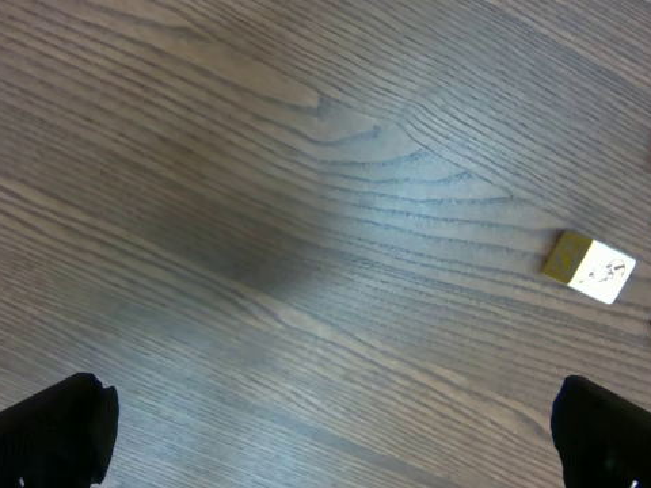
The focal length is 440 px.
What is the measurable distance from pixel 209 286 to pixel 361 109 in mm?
141

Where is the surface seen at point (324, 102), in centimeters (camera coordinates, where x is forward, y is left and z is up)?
(25.6, 0.1, 8.2)

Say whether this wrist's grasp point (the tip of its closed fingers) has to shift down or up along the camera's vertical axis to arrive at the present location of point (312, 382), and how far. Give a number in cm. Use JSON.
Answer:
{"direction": "down", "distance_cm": 5.7}

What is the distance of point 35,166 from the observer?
0.25 metres

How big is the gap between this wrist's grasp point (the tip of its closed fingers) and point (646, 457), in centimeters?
5.8

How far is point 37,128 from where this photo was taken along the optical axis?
247mm

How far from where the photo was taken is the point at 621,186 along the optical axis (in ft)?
0.91

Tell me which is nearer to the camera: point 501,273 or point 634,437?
point 634,437

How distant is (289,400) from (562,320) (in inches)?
7.40

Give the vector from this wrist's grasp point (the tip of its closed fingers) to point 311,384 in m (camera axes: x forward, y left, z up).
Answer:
(0.193, 0.007, -0.058)

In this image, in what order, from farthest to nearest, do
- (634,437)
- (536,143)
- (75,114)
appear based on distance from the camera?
1. (536,143)
2. (75,114)
3. (634,437)

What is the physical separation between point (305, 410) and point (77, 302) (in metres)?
0.16

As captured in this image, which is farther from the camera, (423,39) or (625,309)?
(625,309)

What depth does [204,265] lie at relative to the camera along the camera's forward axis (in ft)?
0.88

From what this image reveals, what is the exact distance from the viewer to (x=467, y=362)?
0.29 metres

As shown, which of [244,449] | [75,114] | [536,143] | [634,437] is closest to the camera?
[634,437]

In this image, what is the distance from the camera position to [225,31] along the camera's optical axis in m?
0.24

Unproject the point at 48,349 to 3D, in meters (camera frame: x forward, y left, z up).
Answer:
(0.271, 0.174, -0.066)

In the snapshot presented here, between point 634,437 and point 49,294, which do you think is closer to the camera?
point 634,437

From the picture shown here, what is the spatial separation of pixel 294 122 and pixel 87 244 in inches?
5.67

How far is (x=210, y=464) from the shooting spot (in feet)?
0.96

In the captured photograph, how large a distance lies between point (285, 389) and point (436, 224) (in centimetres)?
14.4

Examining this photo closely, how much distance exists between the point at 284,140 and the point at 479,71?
4.80 inches

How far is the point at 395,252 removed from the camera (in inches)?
10.86

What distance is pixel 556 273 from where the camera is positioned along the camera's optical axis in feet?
0.89

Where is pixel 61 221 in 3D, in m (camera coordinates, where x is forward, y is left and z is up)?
(0.257, 0.157, 0.013)

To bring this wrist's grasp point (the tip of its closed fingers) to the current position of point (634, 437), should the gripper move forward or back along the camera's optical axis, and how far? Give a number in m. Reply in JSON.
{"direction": "back", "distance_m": 0.026}
